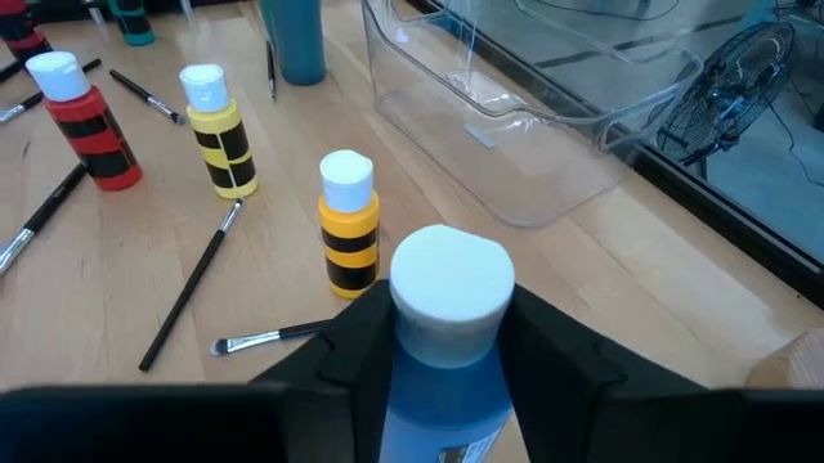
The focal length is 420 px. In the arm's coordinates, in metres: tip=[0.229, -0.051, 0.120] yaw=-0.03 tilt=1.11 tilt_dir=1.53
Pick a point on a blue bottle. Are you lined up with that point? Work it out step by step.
Blue bottle: pixel (444, 374)
Going straight down, the gripper lands at: (450, 298)
Gap right in the picture ~ -0.002 m
Gap up in the picture ~ -0.020 m
Picture right, in the arm's axes = (cos(yaw), sin(yaw)) = (cos(-0.03), sin(-0.03)) = (1.000, -0.030)
Picture up, in the arm's axes = (-sin(yaw), cos(yaw)) = (0.030, 1.000)
Move = gap right * picture right + gap up * picture up = -0.002 * (1.000, -0.030) + (-0.020) * (0.030, 1.000) = (-0.003, -0.020) m
New position = tip + move = (0.229, -0.051) + (-0.003, -0.020) = (0.226, -0.071) m
Length of the move = sqrt((-0.003)**2 + (-0.020)**2) = 0.02022 m
Lined up (within 0.02 m)? 0.02022 >= 0.02, so no
